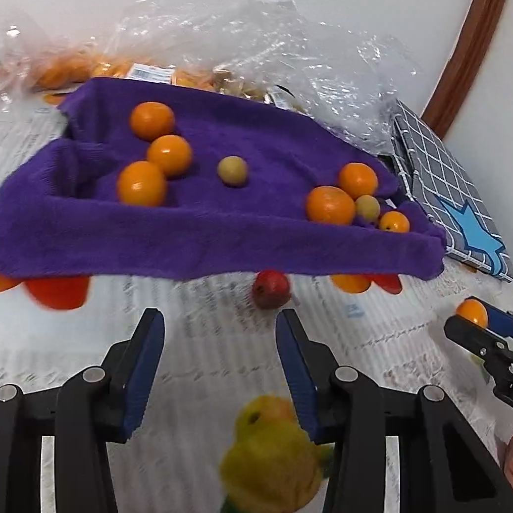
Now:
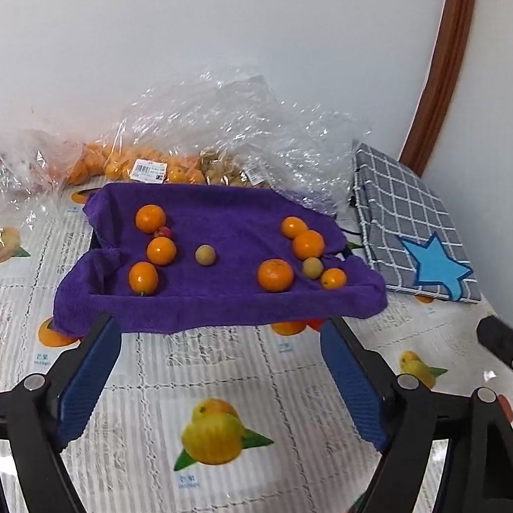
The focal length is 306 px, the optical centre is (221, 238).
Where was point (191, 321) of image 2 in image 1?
[220, 260]
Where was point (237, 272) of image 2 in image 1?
[275, 200]
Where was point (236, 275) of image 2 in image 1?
[275, 204]
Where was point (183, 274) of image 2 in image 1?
[203, 189]
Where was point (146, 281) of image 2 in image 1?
[147, 188]
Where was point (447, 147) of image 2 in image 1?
[469, 121]
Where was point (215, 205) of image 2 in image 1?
[234, 122]
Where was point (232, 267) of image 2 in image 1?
[267, 193]
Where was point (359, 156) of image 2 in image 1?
[392, 106]
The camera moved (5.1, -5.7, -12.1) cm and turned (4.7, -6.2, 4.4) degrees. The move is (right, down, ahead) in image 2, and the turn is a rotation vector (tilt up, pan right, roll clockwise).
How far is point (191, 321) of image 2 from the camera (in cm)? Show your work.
In image 1: (220, 260)
Lens distortion: small
With the camera's turn undone = (220, 260) rotated by (-4.7, 6.2, -4.4) degrees = (256, 284)
Disparity in x = 256 - 191 = 65 px
Pixels from centre = 256 - 221 = 35 px
Depth = (focal length * move right - pixels from centre * move ahead) / disparity = (306 * 5.1 - 35 * (-12.1)) / 65 = (1560.6 - (-423.5)) / 65 = 1984.1 / 65 = 30.5 cm
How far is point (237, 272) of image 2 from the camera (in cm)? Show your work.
In image 1: (275, 200)
Lens distortion: small
With the camera's turn undone = (275, 200) rotated by (-4.7, 6.2, -4.4) degrees = (307, 219)
Disparity in x = 307 - 237 = 70 px
Pixels from centre = 307 - 221 = 86 px
Depth = (focal length * move right - pixels from centre * move ahead) / disparity = (306 * 5.1 - 86 * (-12.1)) / 70 = (1560.6 - (-1040.6)) / 70 = 2601.2 / 70 = 37.2 cm
